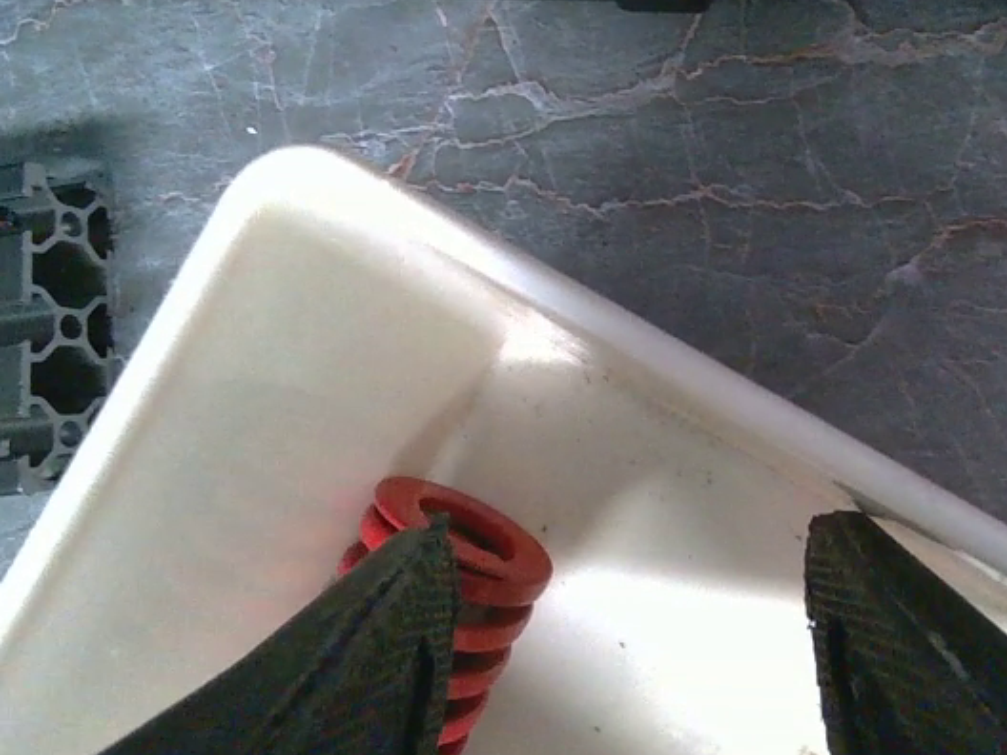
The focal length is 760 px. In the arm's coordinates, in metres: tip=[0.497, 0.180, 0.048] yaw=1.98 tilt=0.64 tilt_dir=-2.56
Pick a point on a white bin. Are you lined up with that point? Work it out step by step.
White bin: pixel (464, 344)
Spot straight below the gripper: (624, 545)
Offset right in the picture ≈ -0.026 m
Offset up in the picture ≈ 0.033 m
Picture right, in the arm's axes = (cos(yaw), sin(yaw)) = (cos(1.98), sin(1.98)) = (-0.398, 0.917)
Picture up, in the arm's axes = (-sin(yaw), cos(yaw)) = (-0.917, -0.398)
Move = offset right · picture right + offset up · picture up = -0.026 · (-0.398, 0.917) + 0.033 · (-0.917, -0.398) = (-0.020, -0.037) m
Goal = tip + move = (0.497, 0.180) + (-0.020, -0.037) = (0.477, 0.143) m
Distance to move = √((-0.020)² + (-0.037)²) = 0.042 m
Lined up (within 0.02 m)? 0.042 ≥ 0.02, so no
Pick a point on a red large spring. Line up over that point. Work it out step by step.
Red large spring: pixel (502, 559)
Spot straight below the gripper: (624, 545)
Offset right in the picture ≈ -0.019 m
Offset up in the picture ≈ -0.001 m
Picture right, in the arm's axes = (cos(yaw), sin(yaw)) = (cos(1.98), sin(1.98)) = (-0.398, 0.917)
Picture up, in the arm's axes = (-sin(yaw), cos(yaw)) = (-0.917, -0.398)
Move = offset right · picture right + offset up · picture up = -0.019 · (-0.398, 0.917) + (-0.001) · (-0.917, -0.398) = (0.008, -0.017) m
Goal = tip + move = (0.497, 0.180) + (0.008, -0.017) = (0.505, 0.163) m
Distance to move = √(0.008² + (-0.017)²) = 0.019 m
Already lined up (within 0.02 m)? 0.019 < 0.02, so yes
